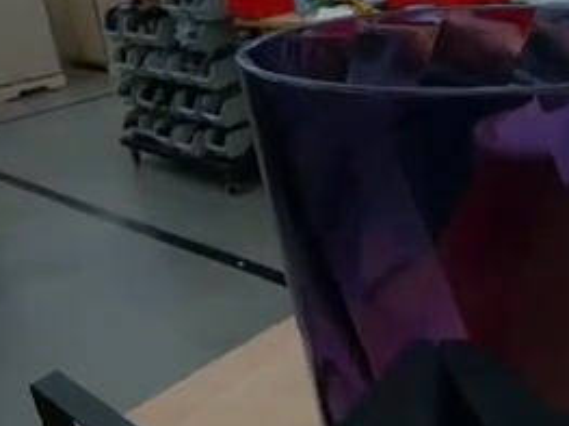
Depth comparison of the point at (x=57, y=1) and the point at (x=243, y=267): the farther is the point at (x=57, y=1).
Depth comparison of the point at (x=117, y=293) and the point at (x=195, y=422): the farther is the point at (x=117, y=293).
Depth comparison of the point at (x=444, y=403) and the point at (x=85, y=314): the farther is the point at (x=85, y=314).
